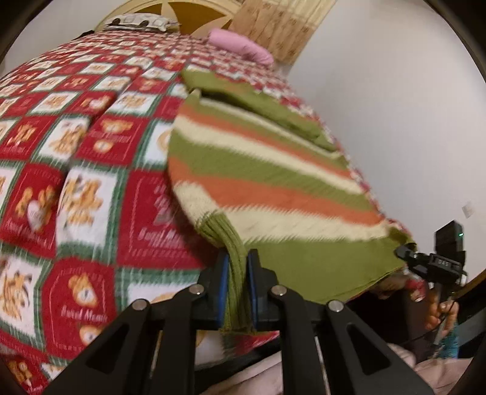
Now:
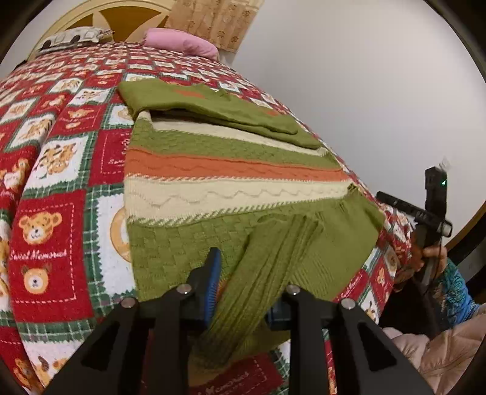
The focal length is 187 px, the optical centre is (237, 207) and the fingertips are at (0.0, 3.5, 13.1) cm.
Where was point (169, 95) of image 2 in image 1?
[217, 83]
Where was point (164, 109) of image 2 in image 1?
[211, 92]
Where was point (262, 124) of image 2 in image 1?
[284, 120]
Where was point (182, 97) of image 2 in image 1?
[226, 87]
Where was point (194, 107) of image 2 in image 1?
[232, 95]
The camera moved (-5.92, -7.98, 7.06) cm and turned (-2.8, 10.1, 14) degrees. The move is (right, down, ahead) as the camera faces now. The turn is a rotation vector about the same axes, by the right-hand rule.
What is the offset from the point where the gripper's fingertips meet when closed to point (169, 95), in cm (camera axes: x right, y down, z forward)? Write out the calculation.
Same point in image 1: (217, 83)
Lens distortion: noticeable, but triangulation still works here
Corrected for the turn = (217, 83) rotated by (2.8, -10.1, -14) degrees = (148, 76)
Shift in x = 148 - 169 = -21 px
Pixels from centre = 148 - 237 = -89 px
Depth = (focal length × move right - pixels from centre × move ahead) / shift = (187 × (-5.92) - (-89) × 7.06) / (-21) = (-1107.04 - (-628.34)) / (-21) = -478.7 / (-21) = 22.8 cm
Right of the camera ≈ -10.1 cm
Down from the camera ≈ -16.7 cm
Offset = (right, down, depth) - fingertips = (-10.1, -16.7, 22.8) - (0.0, 3.5, 13.1) = (-10.1, -20.2, 9.7) cm
Between the fingers? no
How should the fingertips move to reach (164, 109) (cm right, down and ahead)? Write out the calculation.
Same point in image 1: (211, 92)
Lens distortion: too large to triangulate
Depth ≈ 19.8 cm
Right of the camera ≈ -9.1 cm
Down from the camera ≈ -12.2 cm
Offset = (right, down, depth) - fingertips = (-9.1, -12.2, 19.8) - (0.0, 3.5, 13.1) = (-9.1, -15.7, 6.7) cm
Between the fingers? no
